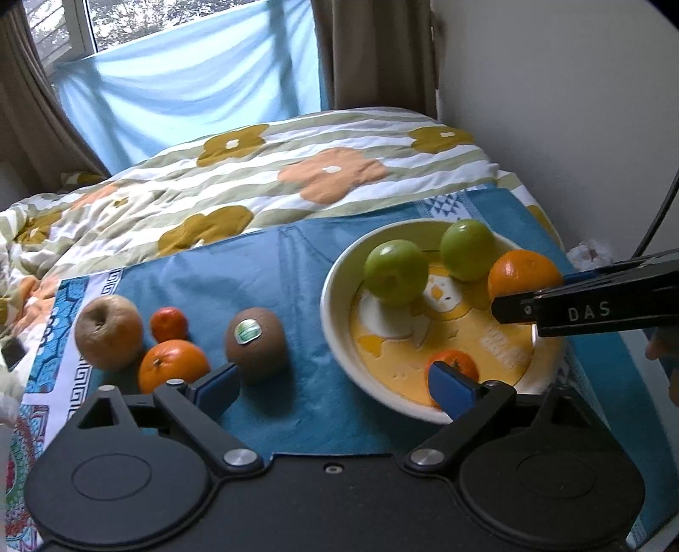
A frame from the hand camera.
Tell me the distance from the viewpoint to the brownish apple seen at (108, 331). I need it in metres. Answer in a sentence. Seen from the camera, the brownish apple seen at (108, 331) lies at a depth of 0.218 metres.
In three-dimensional space, how far apart are the brownish apple seen at (108, 331) and the flowered quilt seen at (255, 178)? I need it in metres. Answer in a sentence. The 3D distance between the brownish apple seen at (108, 331) and the flowered quilt seen at (255, 178) comes to 0.703 metres.
How far off is the wall seen at (573, 106) from whoever took this picture? I need it in metres. Answer in a sentence. From where the picture was taken, the wall seen at (573, 106) is about 0.548 metres away.
Tell me if the blue cloth seen at (276, 272) is farther away than the cream bowl seen at (335, 323). True or false? True.
Going by depth from the camera, is the kiwi seen at (255, 344) the nearer one relative to the flowered quilt seen at (255, 178)? True or false? True.
Less than 0.035 metres from the camera: is that where point (546, 404) is? True or false? False.
From where this photo was taken, how far away is point (545, 66)? I need it in metres. Answer in a sentence. Seen from the camera, point (545, 66) lies at a depth of 0.568 metres.
